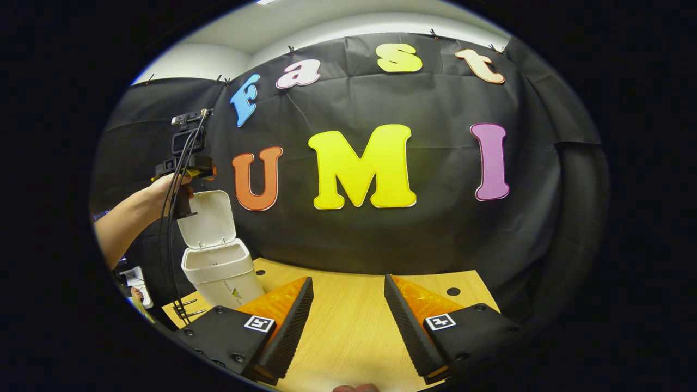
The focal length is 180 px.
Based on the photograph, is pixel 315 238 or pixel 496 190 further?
pixel 315 238

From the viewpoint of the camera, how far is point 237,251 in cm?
49.7

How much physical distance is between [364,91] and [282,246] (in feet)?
2.702

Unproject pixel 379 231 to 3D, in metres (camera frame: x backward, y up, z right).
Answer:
(-0.606, -0.123, 0.104)

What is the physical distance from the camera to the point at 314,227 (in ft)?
2.193

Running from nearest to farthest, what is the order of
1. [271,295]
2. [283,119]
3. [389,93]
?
[271,295]
[389,93]
[283,119]

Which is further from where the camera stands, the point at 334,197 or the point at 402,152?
the point at 334,197

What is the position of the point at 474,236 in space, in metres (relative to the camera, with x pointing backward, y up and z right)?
(-0.523, -0.151, 0.466)

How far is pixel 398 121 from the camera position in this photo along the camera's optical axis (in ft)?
1.745

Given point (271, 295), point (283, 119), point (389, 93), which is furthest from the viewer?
point (283, 119)

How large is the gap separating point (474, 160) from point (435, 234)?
1.079ft

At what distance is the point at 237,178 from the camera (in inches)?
29.42

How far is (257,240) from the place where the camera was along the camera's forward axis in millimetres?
765

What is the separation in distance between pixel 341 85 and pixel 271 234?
2.638ft

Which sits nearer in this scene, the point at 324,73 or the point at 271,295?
the point at 271,295

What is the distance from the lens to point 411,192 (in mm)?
550

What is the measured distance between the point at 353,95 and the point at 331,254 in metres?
0.737

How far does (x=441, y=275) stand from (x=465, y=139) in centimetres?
61.6

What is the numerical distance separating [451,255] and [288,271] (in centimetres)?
71.8

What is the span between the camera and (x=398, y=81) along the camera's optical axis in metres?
0.514

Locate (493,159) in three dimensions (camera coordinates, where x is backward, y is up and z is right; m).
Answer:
(-0.442, 0.165, 0.502)

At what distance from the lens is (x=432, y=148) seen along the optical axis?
0.511m

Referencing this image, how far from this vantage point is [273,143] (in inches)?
26.45
